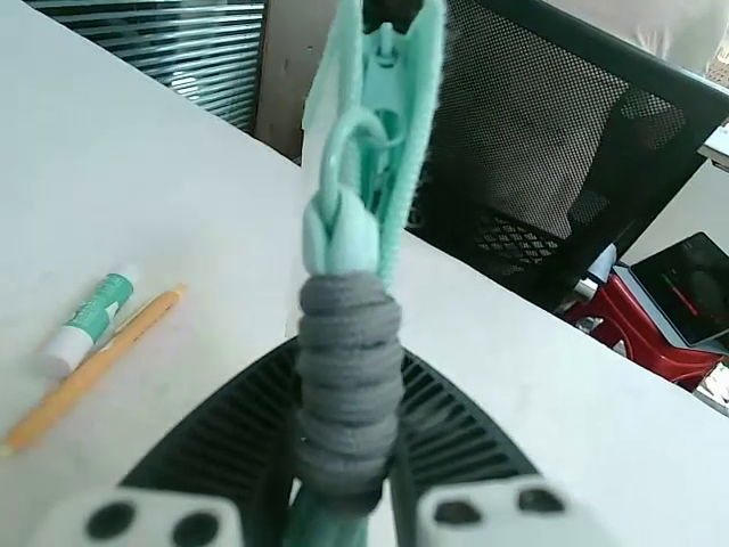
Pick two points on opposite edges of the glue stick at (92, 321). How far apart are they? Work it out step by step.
Real span ≈ 2.2 cm
Opposite edges: (77, 308), (104, 331)
Apparent span = sqrt((104 - 77)^2 + (331 - 308)^2) = 35 px
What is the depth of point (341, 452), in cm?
9.6
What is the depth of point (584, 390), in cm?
45.8
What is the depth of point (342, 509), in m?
0.097
